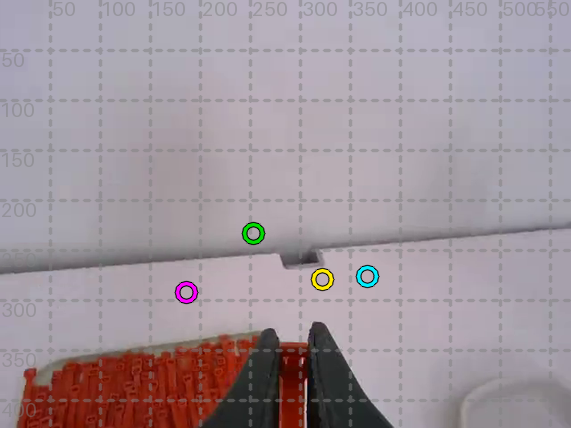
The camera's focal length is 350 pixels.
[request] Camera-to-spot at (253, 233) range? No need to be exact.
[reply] 0.51 m
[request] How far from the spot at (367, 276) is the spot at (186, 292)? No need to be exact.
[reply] 0.27 m
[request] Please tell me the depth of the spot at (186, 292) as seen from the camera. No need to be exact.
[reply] 0.45 m
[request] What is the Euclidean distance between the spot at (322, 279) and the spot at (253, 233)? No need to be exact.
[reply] 0.12 m
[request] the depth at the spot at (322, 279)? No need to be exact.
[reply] 0.52 m
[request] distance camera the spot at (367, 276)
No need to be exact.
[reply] 0.54 m
